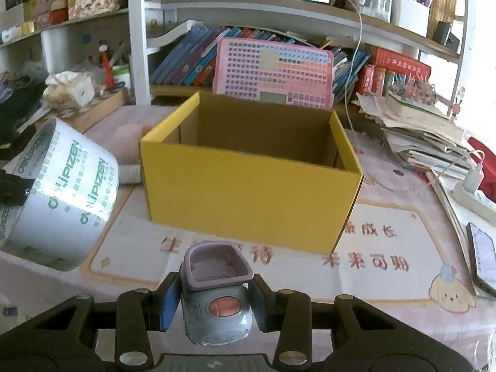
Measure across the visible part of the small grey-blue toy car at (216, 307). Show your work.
True span ≈ 5.4 cm
Endpoints: (216, 241), (216, 346)
Span in pixels = 346 - 241 = 105 px
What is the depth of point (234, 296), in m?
0.12
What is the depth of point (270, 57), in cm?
62.8
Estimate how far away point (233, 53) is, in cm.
63.9
